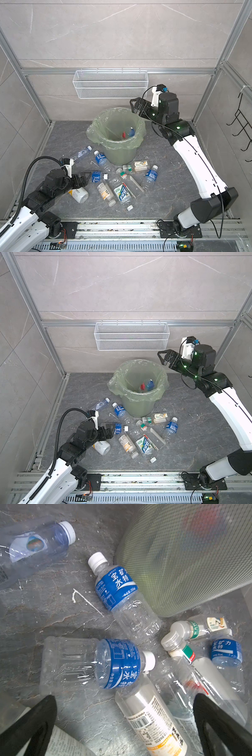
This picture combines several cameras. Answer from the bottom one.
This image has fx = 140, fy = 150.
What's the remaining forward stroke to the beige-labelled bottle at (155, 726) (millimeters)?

49 millimeters

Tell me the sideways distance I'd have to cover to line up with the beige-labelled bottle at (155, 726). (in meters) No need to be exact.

right: 0.04 meters

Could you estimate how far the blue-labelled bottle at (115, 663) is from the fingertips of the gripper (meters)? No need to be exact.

0.08 meters

